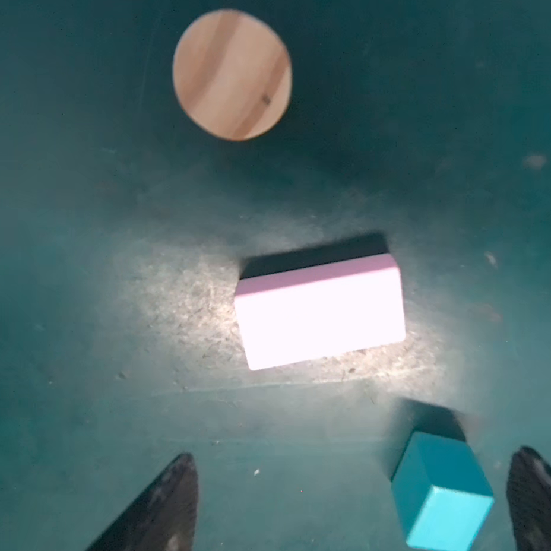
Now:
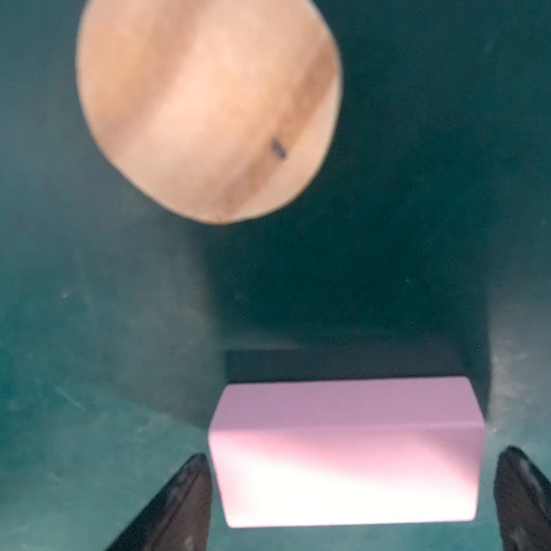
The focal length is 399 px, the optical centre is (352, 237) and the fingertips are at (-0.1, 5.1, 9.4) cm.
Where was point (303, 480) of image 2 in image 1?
[296, 317]
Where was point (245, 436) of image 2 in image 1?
[256, 297]
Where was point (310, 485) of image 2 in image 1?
[301, 321]
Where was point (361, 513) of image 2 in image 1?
[333, 337]
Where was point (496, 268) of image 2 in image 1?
[393, 178]
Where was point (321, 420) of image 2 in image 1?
[303, 278]
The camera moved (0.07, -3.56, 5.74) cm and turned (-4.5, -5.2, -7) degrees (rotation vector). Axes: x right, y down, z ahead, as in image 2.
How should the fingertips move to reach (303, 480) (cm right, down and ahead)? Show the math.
Same point in image 1: (296, 317)
Lens distortion: small
With the camera's turn undone = (296, 317) rotated by (4.5, 5.2, 7) degrees = (326, 279)
Shift in y = 279 - 480 = -201 px
Pixels from centre = 279 - 237 = 42 px
Depth = (focal length * move down - pixels from centre * move ahead) / shift = (399 * (-3.56) - 42 * 5.74) / (-201) = (-1420.44 - 241.08) / (-201) = -1661.52 / (-201) = 8.3 cm
Right of the camera ~ -1.0 cm
Down from the camera ~ 4.6 cm
Offset = (right, down, depth) - fingertips = (-1.0, 4.6, 8.3) - (-0.1, 5.1, 9.4) = (-0.9, -0.5, -1.1) cm
If I closed now, would that point be between the fingertips? yes
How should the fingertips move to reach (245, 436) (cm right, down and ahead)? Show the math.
Same point in image 1: (256, 297)
Lens distortion: small
With the camera's turn undone = (256, 297) rotated by (4.5, 5.2, 7) degrees = (290, 255)
Shift in y = 255 - 436 = -181 px
Pixels from centre = 255 - 237 = 18 px
Depth = (focal length * move down - pixels from centre * move ahead) / shift = (399 * (-3.56) - 18 * 5.74) / (-181) = (-1420.44 - 103.32) / (-181) = -1523.76 / (-181) = 8.4 cm
Right of the camera ~ -2.3 cm
Down from the camera ~ 3.9 cm
Offset = (right, down, depth) - fingertips = (-2.3, 3.9, 8.4) - (-0.1, 5.1, 9.4) = (-2.2, -1.2, -1.0) cm
If I closed now, would that point be between the fingertips? maybe
